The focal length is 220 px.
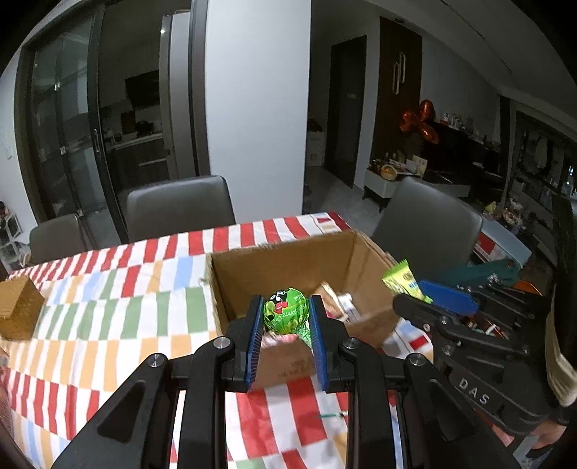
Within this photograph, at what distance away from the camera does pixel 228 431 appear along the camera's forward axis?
21.5 cm

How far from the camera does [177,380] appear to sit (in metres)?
0.062

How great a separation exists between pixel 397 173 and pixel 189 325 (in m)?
2.353

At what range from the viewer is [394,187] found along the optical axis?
209.8 cm

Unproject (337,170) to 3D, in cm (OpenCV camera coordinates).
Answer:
(79.2, -115.1, 318.4)

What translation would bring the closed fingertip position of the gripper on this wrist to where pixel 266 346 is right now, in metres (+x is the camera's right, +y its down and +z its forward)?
(-0.017, 0.055, 0.053)

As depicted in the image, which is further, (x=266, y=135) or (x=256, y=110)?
(x=266, y=135)

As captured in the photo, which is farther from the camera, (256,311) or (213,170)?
(213,170)

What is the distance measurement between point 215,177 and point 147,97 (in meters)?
3.120

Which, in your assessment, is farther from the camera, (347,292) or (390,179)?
(390,179)

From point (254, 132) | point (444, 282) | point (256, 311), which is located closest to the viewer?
point (256, 311)

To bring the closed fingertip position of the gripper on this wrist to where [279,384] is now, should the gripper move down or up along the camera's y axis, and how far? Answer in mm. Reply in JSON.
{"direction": "down", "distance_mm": 163}

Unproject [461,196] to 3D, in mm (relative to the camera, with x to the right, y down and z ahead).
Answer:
(2673, -742, 2526)

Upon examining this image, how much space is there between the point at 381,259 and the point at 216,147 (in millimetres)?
1164

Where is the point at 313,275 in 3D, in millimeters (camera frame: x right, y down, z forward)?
(47, 50, 366)

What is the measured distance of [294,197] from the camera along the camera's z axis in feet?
4.930

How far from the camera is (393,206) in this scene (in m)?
0.768

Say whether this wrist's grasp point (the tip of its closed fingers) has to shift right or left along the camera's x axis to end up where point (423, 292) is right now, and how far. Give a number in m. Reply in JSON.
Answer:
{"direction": "right", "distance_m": 0.112}

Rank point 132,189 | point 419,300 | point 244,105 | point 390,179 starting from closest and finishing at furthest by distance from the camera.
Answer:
1. point 419,300
2. point 244,105
3. point 390,179
4. point 132,189

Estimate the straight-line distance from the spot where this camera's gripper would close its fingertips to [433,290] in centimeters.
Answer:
11.8

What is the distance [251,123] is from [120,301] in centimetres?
112.0

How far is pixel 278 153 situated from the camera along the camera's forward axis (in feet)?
4.208

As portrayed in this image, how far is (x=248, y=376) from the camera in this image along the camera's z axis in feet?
0.228

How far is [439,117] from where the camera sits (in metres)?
2.054

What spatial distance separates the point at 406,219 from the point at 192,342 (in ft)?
2.528

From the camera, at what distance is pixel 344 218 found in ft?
7.137

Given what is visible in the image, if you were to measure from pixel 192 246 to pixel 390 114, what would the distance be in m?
2.499
